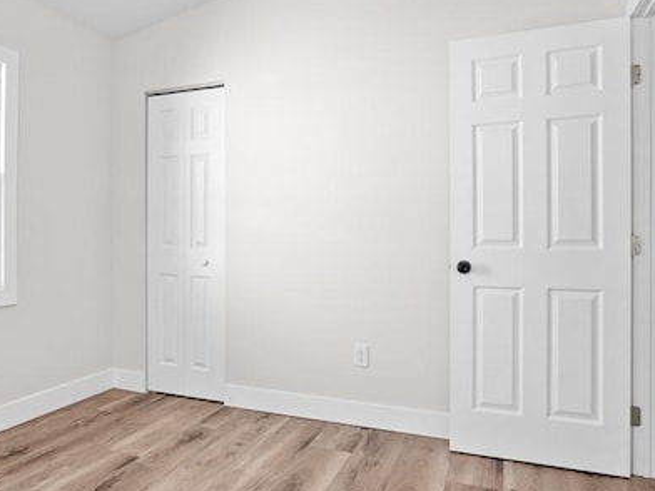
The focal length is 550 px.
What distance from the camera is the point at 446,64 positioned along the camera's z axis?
3.09 m

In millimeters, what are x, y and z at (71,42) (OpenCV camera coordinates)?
(-1685, -1337, 3438)

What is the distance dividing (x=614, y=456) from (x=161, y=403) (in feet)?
8.33

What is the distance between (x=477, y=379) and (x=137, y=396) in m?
2.21

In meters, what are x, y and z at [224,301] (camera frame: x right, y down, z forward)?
(-0.69, 0.37, 3.61)

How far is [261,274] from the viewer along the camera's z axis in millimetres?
3504

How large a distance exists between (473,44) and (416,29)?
37cm

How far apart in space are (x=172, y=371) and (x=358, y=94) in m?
2.21

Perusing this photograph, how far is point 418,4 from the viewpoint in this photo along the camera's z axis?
3.16 metres

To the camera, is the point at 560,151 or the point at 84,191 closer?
the point at 560,151

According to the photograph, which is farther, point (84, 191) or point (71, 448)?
point (84, 191)

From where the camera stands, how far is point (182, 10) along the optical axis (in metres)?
3.63

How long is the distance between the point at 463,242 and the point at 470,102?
72cm

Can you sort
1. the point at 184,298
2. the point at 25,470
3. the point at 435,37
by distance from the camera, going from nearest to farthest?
1. the point at 25,470
2. the point at 435,37
3. the point at 184,298

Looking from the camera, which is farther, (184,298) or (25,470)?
(184,298)

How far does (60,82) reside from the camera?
3.36 metres

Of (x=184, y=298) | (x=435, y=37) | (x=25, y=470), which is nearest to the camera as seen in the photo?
(x=25, y=470)

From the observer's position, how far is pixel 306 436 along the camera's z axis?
121 inches

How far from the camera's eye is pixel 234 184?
11.7 feet

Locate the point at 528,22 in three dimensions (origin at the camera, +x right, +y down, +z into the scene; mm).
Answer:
(1011, -1140, 2964)

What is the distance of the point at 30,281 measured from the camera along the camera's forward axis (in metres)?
3.17

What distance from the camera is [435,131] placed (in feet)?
10.2

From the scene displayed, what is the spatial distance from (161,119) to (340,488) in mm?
2648
